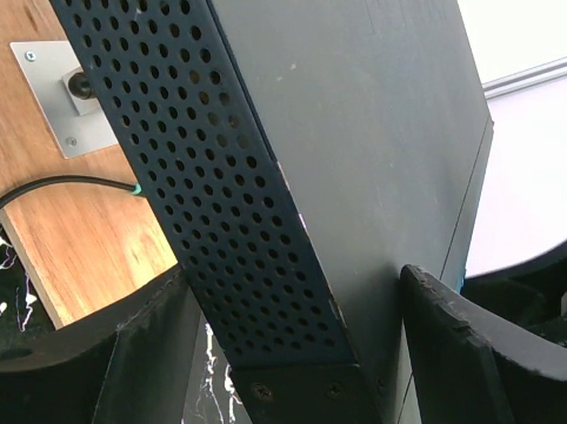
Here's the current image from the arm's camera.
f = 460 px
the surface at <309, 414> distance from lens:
12.6 centimetres
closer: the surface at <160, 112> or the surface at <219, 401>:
The surface at <160, 112>
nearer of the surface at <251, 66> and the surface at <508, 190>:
The surface at <251, 66>
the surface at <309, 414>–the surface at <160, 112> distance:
8.9 centimetres
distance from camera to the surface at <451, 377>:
9.8 centimetres
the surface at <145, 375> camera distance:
9.5 centimetres
